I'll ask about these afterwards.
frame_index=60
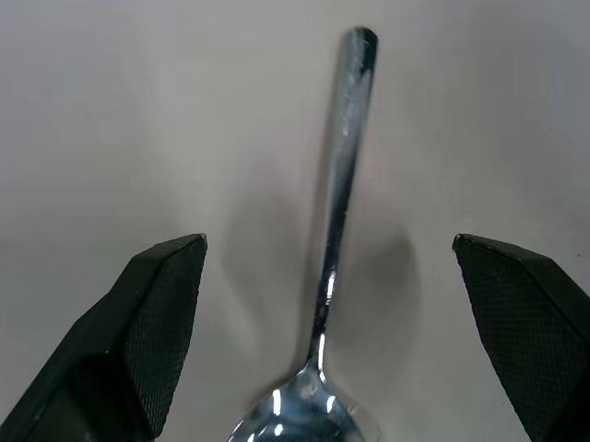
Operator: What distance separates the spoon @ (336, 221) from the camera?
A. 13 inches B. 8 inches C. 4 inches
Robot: C
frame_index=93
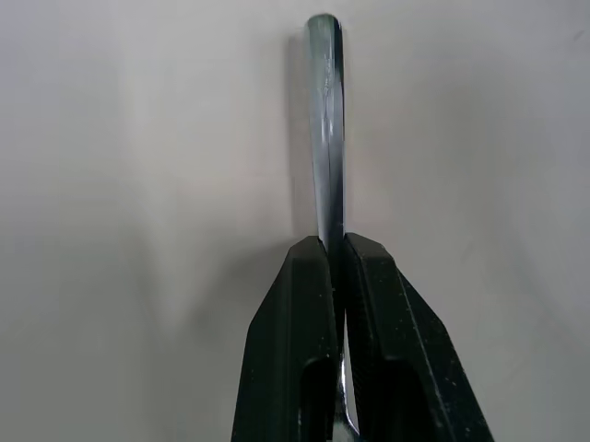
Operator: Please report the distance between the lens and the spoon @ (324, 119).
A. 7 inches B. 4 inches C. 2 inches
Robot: B
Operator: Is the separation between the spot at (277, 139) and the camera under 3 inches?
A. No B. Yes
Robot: A
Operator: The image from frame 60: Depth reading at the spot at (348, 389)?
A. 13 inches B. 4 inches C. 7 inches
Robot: B
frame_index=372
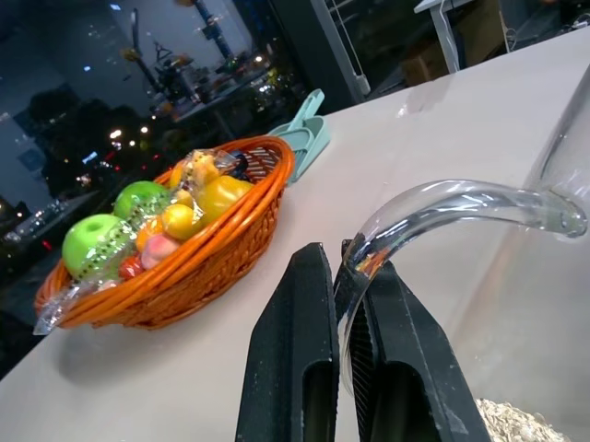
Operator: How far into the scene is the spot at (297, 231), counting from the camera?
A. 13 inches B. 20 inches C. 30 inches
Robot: A
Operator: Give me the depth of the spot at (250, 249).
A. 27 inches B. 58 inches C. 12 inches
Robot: C
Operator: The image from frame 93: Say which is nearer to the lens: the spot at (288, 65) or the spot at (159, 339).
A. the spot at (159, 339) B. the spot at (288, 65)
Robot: A
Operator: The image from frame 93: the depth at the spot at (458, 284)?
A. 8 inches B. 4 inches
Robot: B
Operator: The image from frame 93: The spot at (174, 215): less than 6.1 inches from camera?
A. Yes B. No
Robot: A
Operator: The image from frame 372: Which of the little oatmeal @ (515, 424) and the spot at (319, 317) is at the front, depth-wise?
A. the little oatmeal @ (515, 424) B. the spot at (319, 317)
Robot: B
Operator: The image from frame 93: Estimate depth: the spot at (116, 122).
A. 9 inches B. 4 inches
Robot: B
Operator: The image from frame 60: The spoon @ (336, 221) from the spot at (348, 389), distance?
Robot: 2 inches
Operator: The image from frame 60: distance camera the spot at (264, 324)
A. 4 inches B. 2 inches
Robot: A
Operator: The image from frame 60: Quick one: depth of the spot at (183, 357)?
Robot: 3 inches
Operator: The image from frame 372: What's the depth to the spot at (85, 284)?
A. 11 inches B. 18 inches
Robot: A
